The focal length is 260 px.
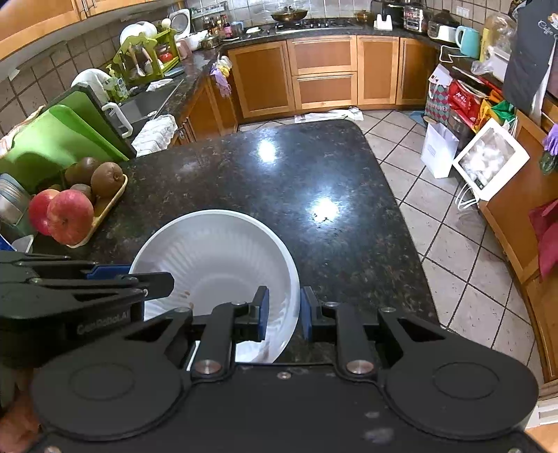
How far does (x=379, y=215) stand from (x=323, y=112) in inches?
93.75

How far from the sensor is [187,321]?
8.1 centimetres

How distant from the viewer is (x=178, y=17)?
1.607 metres

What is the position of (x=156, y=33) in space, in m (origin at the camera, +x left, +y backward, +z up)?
(0.889, -1.237, 1.340)

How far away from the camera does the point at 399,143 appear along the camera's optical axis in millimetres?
1976

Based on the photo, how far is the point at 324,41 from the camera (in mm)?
1770

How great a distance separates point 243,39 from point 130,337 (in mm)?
2361

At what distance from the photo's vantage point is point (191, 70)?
1317 mm

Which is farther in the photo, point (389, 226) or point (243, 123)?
point (243, 123)

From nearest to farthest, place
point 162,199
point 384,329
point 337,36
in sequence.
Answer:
point 384,329 → point 162,199 → point 337,36

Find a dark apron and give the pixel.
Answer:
[534,52]

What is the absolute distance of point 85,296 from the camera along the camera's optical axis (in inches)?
3.70

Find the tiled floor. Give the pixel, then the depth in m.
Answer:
(453, 244), 1.337 m

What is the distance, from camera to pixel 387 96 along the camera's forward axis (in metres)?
2.200

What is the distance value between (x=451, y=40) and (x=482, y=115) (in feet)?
2.237

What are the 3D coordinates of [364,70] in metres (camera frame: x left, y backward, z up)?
(-0.722, -1.989, 1.454)

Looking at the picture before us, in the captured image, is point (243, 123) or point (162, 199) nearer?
point (162, 199)

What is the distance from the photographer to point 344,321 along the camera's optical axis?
80 millimetres

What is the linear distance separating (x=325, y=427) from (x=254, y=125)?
8.369ft
